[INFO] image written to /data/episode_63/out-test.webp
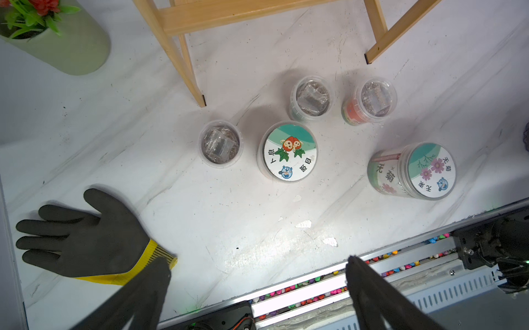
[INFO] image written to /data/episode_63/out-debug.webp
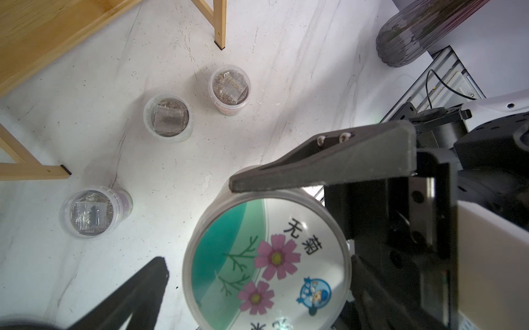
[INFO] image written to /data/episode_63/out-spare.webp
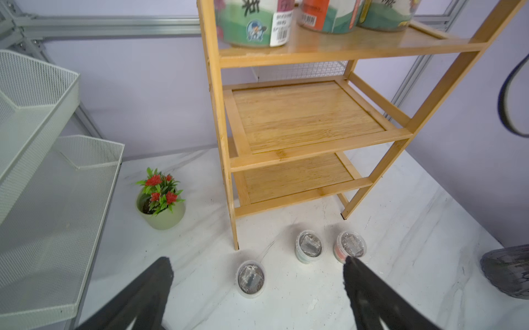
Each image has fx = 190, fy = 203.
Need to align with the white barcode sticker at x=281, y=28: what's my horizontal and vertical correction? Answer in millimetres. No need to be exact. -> 20 right, then 114 up
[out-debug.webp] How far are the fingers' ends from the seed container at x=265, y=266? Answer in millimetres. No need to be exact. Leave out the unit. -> 9
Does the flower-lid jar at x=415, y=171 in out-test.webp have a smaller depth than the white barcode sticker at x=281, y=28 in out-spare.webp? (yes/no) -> No
